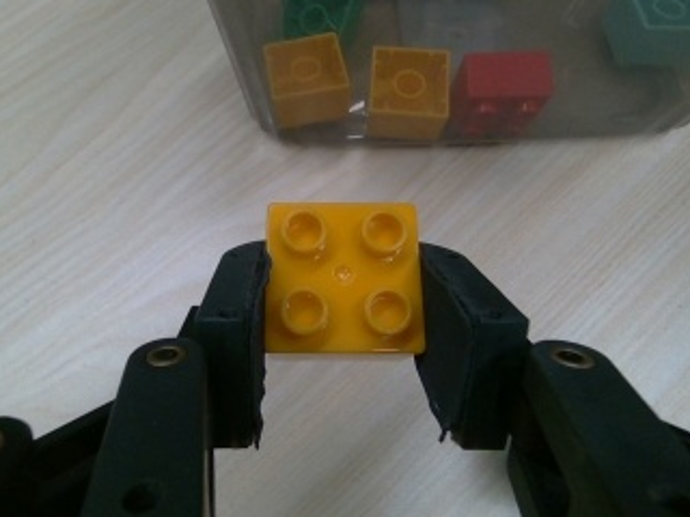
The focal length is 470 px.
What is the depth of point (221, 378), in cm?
7.3
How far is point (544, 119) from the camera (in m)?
0.187
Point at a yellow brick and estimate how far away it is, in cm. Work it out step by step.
Pixel: (341, 294)
Edge pixels: (345, 205), (345, 352)
Apparent span = 352 - 205 = 147 px
Actual span ~ 2.9 cm
Distance from the camera = focal length * actual span / apparent span = 470 * 2.9 / 147 = 9.3 cm
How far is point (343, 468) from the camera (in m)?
0.164
